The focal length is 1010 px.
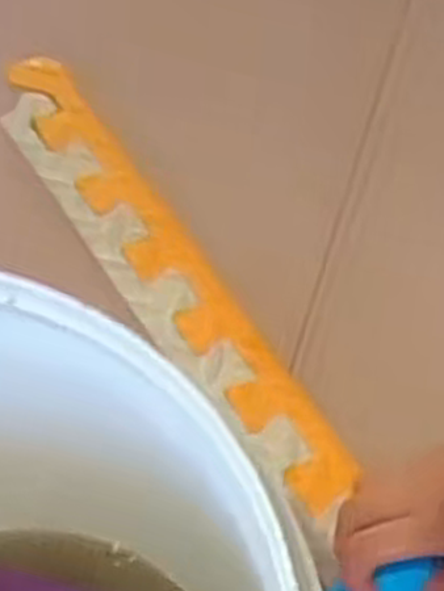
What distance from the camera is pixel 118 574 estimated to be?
485 millimetres

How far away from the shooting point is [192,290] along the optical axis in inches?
24.14

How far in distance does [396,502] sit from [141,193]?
0.929 ft

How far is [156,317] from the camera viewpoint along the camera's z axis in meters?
0.61

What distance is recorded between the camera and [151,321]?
610 millimetres

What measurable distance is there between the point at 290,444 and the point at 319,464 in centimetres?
2.1

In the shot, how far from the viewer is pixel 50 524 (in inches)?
19.23

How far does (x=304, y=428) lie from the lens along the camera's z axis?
56.3 centimetres

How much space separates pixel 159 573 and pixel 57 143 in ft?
1.02

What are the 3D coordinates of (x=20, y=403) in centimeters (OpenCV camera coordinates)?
(-7.6, 4.2, 39.0)

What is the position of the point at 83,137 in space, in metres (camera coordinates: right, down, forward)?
(-0.090, -0.102, 0.681)

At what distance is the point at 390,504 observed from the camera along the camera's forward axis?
0.47 m

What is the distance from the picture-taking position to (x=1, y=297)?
1.077ft

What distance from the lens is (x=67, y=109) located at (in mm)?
688

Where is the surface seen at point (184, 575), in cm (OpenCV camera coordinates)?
(-1.8, 13.5, 47.8)
